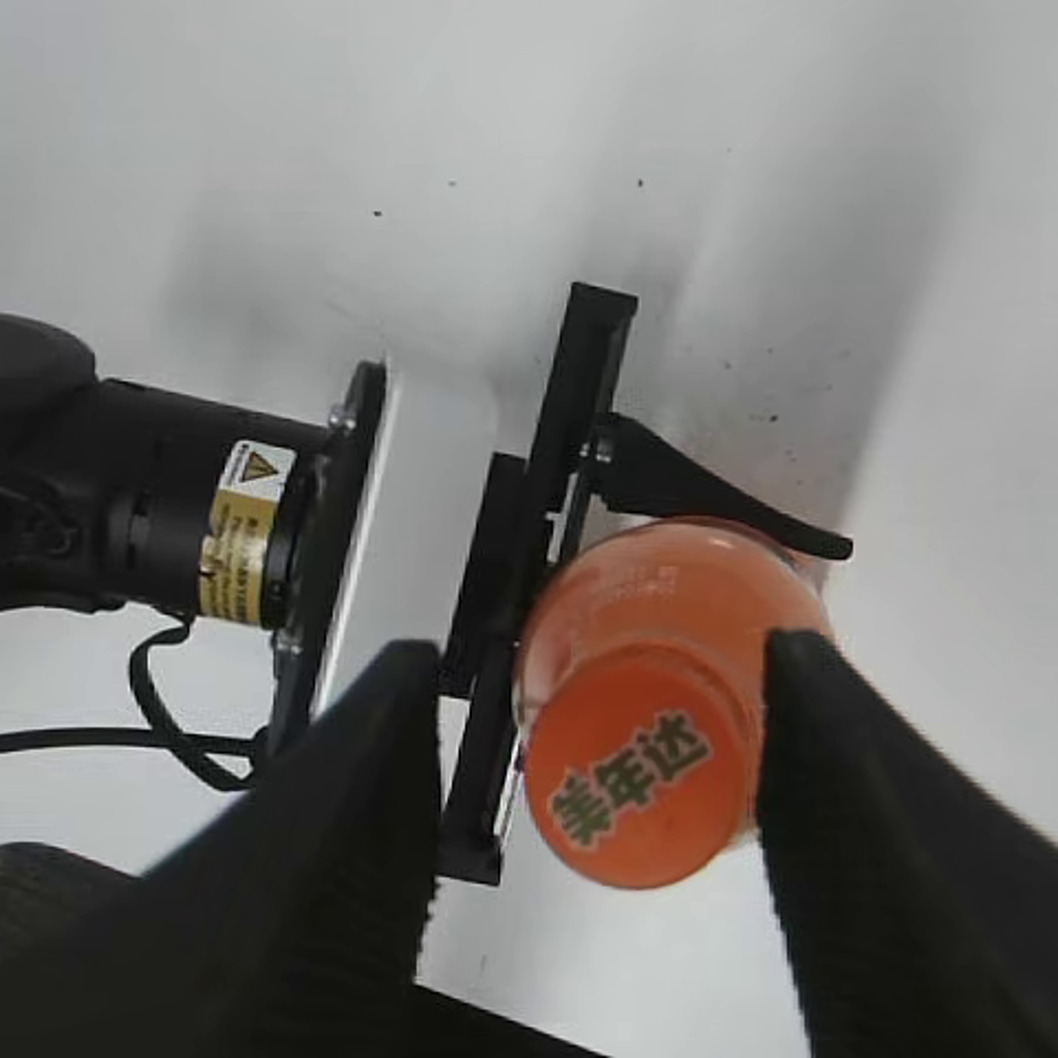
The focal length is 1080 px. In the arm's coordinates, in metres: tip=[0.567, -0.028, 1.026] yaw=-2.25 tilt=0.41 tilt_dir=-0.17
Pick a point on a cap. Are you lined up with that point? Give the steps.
Cap: pixel (635, 790)
Where the gripper would land: (624, 685)
Offset right in the image ≈ 0.001 m
Offset up in the image ≈ -0.013 m
Image right, in the arm's axes = (cos(yaw), sin(yaw)) = (cos(-2.25), sin(-2.25)) = (-0.628, -0.778)
Image up, in the arm's axes = (-sin(yaw), cos(yaw)) = (0.778, -0.628)
Move = offset right * image right + offset up * image up = 0.001 * (-0.628, -0.778) + (-0.013) * (0.778, -0.628) = (-0.011, 0.007) m
Goal = tip + move = (0.567, -0.028) + (-0.011, 0.007) = (0.556, -0.021) m
Distance to move = sqrt((-0.011)^2 + 0.007^2) = 0.013 m
Lined up (within 0.02 m)? 0.013 < 0.02, so yes
